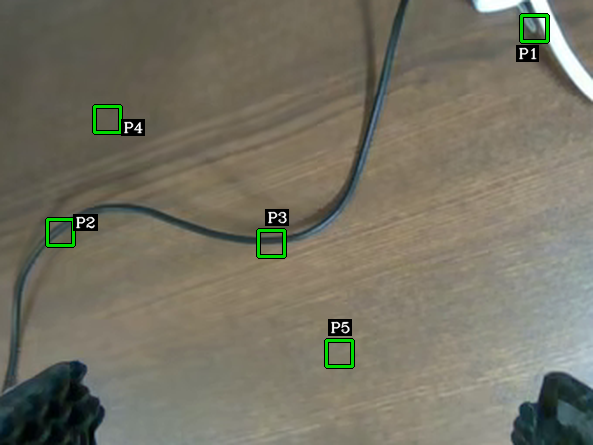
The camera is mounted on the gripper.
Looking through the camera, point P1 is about 32 centimeters away.
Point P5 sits 36 centimeters from the camera.
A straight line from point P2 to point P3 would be 16 centimeters long.
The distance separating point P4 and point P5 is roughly 22 centimeters.
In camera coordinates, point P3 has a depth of 36 centimeters.
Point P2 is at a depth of 40 centimeters.
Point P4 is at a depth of 39 centimeters.
